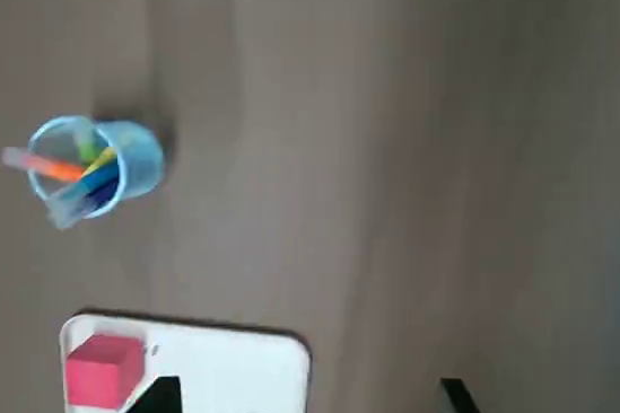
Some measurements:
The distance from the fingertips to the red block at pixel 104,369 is 419 mm.
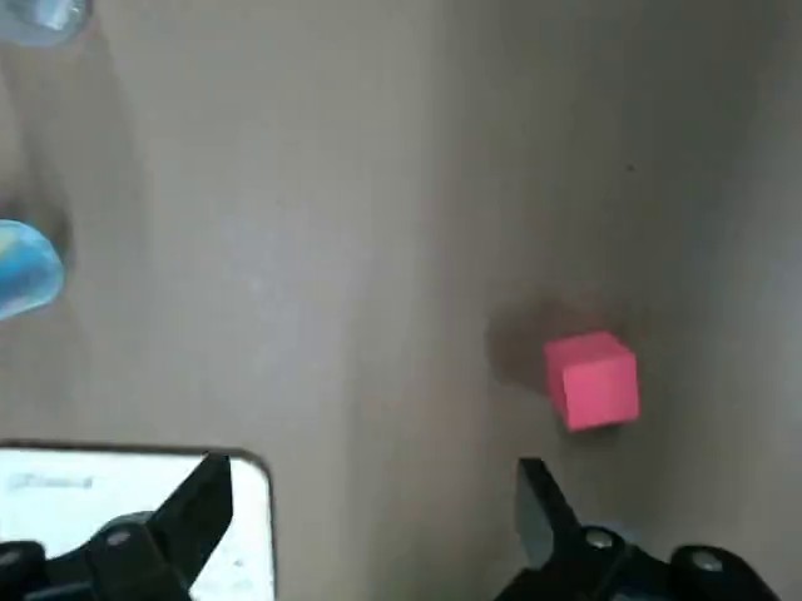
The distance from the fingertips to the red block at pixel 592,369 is 300 mm.
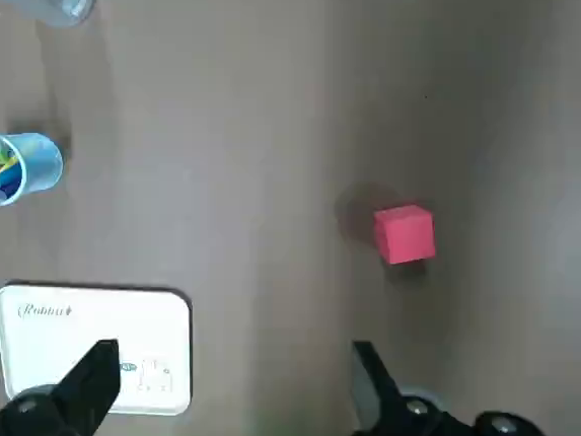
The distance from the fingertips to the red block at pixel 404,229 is 412 mm.
